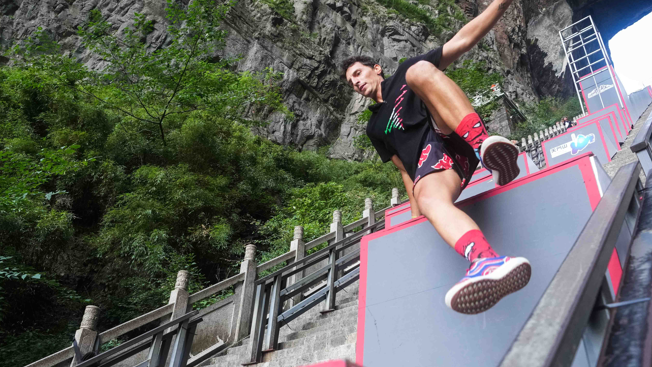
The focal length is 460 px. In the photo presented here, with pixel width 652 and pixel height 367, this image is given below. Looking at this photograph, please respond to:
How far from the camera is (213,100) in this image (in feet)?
36.8

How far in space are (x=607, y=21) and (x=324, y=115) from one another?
109 ft

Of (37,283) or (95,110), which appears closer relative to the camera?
(37,283)

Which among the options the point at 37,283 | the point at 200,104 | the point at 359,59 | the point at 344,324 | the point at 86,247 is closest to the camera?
the point at 359,59

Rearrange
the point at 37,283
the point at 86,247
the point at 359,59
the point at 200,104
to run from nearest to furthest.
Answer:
the point at 359,59 < the point at 37,283 < the point at 86,247 < the point at 200,104

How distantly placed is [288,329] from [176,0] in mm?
16032

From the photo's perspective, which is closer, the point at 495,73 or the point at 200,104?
the point at 200,104

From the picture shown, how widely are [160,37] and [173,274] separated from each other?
1295 cm

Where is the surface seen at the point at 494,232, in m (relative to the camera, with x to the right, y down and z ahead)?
(0.72, 0.21, 2.12)

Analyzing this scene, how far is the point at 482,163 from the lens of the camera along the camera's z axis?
77.5 inches

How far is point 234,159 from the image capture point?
1101 centimetres

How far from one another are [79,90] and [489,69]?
2148cm

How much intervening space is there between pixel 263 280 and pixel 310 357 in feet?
3.97

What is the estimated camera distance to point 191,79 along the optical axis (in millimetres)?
10688

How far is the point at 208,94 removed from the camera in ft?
36.5

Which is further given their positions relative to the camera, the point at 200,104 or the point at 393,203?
the point at 200,104

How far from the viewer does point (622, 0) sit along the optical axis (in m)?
39.2

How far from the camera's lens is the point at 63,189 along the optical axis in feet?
26.0

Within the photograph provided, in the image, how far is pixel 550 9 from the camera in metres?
37.6

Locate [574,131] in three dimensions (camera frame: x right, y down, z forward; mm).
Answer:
(4619, -988, 9453)

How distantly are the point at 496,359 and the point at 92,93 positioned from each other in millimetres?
11347

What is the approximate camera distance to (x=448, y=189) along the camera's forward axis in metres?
1.96

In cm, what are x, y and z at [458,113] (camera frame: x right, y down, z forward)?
(53, -29, 199)
